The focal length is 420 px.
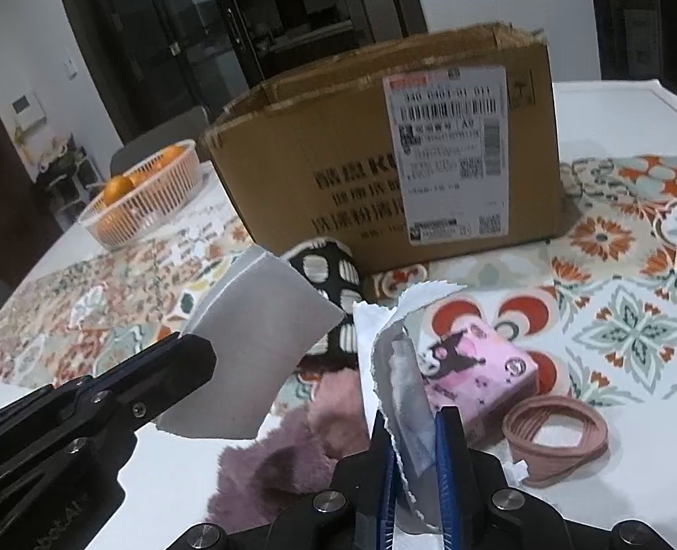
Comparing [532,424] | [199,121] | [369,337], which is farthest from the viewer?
[199,121]

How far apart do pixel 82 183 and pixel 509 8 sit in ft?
6.968

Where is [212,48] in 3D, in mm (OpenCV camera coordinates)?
(-1090, -1835, 2932)

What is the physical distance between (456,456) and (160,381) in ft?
0.310

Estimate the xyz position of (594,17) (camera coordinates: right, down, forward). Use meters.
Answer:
(0.797, -0.900, 1.004)

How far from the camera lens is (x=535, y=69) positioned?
20.7cm

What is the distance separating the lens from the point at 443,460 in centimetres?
8.9

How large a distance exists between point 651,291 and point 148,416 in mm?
281

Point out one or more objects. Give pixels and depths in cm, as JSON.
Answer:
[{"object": "purple towel", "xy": [287, 453], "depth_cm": 17.6}, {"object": "pink tissue pack", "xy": [476, 372], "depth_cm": 19.2}]

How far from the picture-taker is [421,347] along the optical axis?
0.831ft

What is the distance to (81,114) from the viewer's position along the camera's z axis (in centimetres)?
180.4

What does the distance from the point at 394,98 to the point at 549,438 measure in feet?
0.686

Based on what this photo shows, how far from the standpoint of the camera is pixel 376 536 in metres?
0.067

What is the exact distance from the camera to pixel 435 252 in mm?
305

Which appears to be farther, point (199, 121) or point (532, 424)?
point (199, 121)

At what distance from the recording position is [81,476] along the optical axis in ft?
0.241

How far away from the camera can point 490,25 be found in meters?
0.304

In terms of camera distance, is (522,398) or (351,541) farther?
(522,398)
